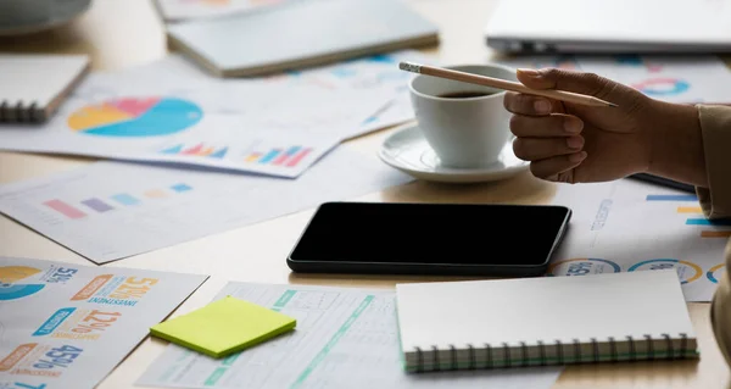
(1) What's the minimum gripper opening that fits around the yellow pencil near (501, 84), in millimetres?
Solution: roughly 6 millimetres
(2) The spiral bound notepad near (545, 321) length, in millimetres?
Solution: It measures roughly 199 millimetres.
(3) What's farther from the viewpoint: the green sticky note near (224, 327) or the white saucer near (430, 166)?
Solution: The white saucer is the more distant one.
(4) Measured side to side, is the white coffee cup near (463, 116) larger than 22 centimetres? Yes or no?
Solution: no
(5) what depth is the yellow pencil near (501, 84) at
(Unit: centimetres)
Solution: It's about 124.5 centimetres away.
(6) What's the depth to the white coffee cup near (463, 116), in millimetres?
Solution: The camera is 1343 millimetres from the white coffee cup near (463, 116).
